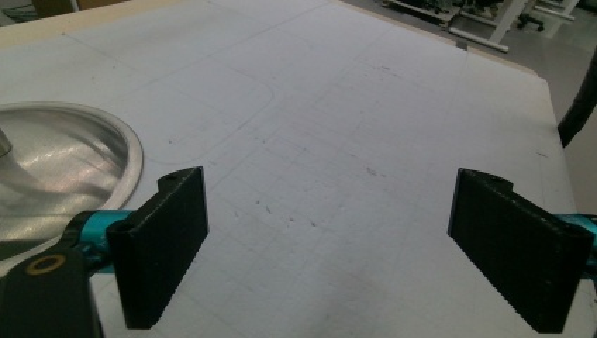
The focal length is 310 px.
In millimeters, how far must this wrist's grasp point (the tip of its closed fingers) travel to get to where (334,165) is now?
132

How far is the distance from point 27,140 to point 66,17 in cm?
22.1

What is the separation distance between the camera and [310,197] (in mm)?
215

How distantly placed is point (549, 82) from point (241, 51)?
268.1 cm

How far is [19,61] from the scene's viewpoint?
26.9 centimetres

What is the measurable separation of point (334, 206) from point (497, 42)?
122.69 inches

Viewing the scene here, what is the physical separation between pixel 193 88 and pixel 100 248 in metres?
0.239

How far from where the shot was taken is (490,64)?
0.469 metres

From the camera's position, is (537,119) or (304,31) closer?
(537,119)

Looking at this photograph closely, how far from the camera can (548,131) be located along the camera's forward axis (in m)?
0.346

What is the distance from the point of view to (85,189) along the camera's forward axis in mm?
186

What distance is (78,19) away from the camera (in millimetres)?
346

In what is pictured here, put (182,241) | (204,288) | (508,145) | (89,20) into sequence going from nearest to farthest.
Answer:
(182,241)
(204,288)
(508,145)
(89,20)

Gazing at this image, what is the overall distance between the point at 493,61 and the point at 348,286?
48.3 centimetres

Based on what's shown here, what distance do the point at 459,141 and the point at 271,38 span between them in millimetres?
257

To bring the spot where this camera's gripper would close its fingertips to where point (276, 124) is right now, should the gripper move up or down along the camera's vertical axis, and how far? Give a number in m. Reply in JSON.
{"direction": "up", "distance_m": 0.046}

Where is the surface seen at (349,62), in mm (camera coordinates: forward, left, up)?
(383, -64, 133)

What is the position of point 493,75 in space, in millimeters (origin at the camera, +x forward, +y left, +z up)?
(437, -280, 135)

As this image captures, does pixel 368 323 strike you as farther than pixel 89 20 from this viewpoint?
No

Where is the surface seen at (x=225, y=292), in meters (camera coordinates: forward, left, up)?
(0.159, 0.038, -0.065)

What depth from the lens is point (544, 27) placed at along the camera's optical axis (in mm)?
3301

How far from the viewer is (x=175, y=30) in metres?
0.365

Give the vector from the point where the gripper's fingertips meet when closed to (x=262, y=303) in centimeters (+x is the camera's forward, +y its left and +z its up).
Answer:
(4.5, 2.8, -6.3)

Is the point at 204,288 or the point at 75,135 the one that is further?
the point at 75,135

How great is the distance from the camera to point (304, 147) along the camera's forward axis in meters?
0.253

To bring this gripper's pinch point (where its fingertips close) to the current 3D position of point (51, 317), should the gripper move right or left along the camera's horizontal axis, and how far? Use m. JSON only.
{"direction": "left", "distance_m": 0.048}

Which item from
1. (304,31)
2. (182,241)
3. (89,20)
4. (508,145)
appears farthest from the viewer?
(304,31)
